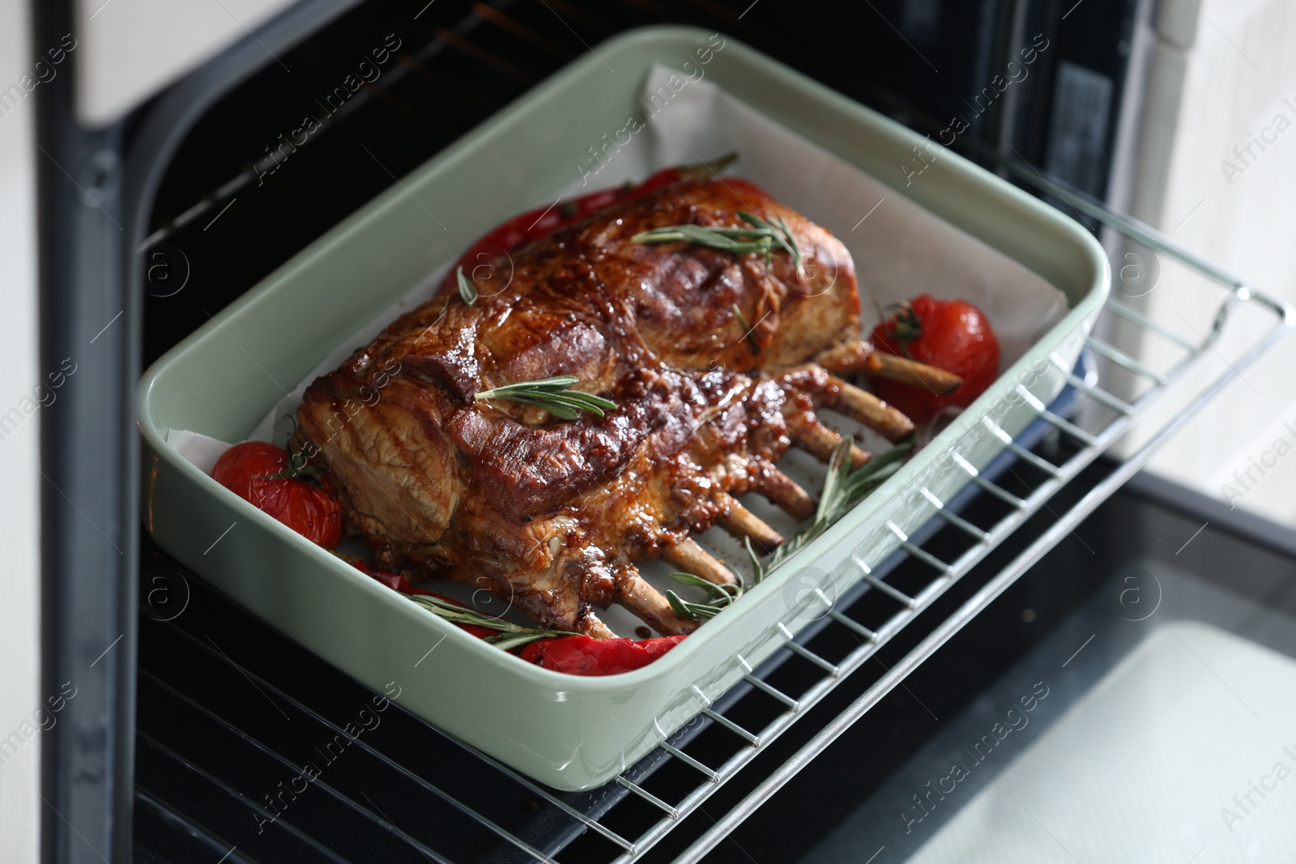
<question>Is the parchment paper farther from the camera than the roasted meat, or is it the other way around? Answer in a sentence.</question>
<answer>That would be the parchment paper.</answer>
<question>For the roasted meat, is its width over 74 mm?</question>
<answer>yes</answer>
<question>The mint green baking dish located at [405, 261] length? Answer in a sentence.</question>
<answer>It's 316 mm long.</answer>
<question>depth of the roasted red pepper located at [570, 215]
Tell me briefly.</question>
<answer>Somewhere near 862 mm.</answer>
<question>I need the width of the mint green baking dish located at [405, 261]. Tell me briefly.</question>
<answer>Probably around 206 mm.</answer>
